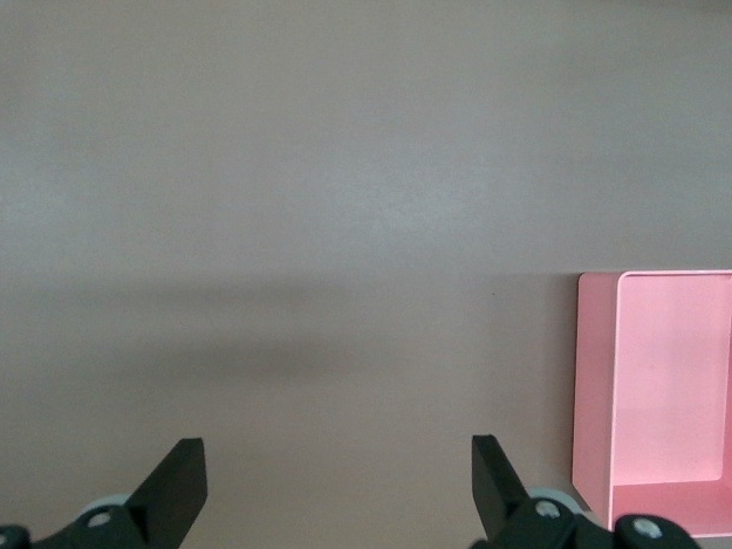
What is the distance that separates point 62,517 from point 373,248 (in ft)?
1.728

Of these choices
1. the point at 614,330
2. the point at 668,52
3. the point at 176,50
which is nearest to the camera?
the point at 614,330

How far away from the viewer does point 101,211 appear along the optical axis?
0.554 m

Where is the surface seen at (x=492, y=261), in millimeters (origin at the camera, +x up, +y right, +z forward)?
(17, 165, 589)

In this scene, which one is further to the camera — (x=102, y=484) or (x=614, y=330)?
(x=102, y=484)

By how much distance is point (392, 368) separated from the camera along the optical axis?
0.592 meters

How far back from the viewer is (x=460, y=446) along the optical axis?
0.606 m

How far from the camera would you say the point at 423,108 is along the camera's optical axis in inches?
22.33

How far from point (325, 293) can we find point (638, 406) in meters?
0.461

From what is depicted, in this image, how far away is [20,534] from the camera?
99 millimetres

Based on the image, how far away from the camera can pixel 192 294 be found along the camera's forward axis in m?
0.568

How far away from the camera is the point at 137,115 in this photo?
21.55 inches

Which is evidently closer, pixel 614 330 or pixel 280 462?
pixel 614 330

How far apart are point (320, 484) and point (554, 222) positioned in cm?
46.2

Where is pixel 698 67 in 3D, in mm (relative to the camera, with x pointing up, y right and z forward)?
(271, 435, 584)

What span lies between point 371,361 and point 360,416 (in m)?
0.075

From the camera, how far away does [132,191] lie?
1.818 feet

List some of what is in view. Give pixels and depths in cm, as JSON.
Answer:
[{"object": "salmon-pink bin", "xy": [661, 392], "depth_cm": 61.9}]
